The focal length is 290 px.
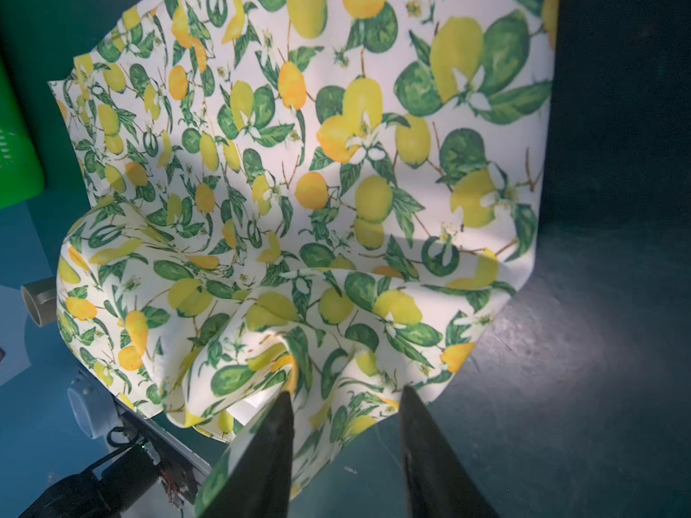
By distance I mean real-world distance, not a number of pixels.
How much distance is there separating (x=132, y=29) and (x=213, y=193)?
12.6 cm

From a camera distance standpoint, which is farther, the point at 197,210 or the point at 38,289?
the point at 38,289

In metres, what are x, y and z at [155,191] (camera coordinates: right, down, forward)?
(-0.162, -0.054, 0.243)

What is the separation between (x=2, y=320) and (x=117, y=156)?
533mm

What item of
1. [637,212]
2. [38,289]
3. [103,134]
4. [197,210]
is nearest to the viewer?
[637,212]

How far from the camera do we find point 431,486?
6.6 cm

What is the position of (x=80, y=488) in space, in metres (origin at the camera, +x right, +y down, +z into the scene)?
(-0.354, 0.286, 0.404)

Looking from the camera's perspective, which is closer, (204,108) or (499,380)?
(499,380)

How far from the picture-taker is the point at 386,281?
0.14 metres

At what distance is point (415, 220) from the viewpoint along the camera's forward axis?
13.8 cm

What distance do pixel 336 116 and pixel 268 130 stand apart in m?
0.05

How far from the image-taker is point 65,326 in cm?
22.7

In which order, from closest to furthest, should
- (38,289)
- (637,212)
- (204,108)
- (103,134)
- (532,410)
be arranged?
(637,212) → (532,410) → (204,108) → (103,134) → (38,289)

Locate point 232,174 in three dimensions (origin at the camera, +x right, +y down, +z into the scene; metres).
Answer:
(-0.076, -0.054, 0.192)

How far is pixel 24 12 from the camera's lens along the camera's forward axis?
293 mm

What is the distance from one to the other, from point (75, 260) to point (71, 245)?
0.01 m

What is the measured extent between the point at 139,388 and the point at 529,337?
24.7 centimetres

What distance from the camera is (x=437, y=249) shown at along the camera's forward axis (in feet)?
0.45

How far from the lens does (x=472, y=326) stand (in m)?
0.12

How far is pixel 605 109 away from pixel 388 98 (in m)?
0.08

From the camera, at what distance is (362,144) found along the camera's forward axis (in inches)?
5.53

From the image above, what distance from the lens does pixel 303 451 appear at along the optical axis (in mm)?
110

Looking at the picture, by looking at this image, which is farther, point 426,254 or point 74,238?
point 74,238
